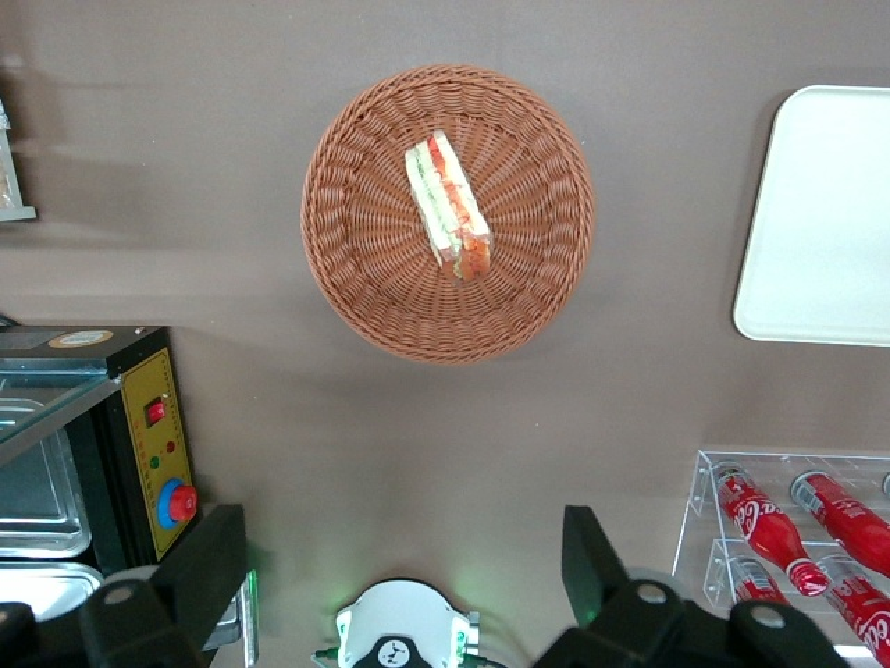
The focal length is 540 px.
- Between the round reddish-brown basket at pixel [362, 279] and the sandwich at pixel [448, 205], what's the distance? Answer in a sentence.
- The round reddish-brown basket at pixel [362, 279] and the sandwich at pixel [448, 205] sit about 156 mm from each other.
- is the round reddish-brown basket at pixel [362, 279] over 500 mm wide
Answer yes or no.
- no
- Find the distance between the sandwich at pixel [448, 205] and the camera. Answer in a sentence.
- The sandwich at pixel [448, 205] has a depth from the camera of 485 mm.
